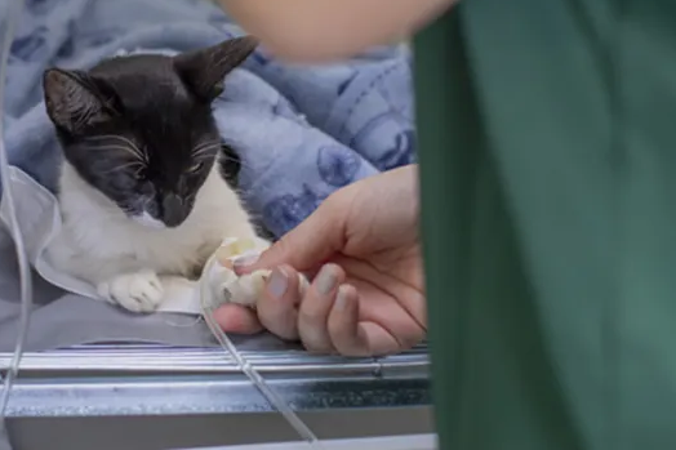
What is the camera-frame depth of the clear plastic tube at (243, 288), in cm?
100.1
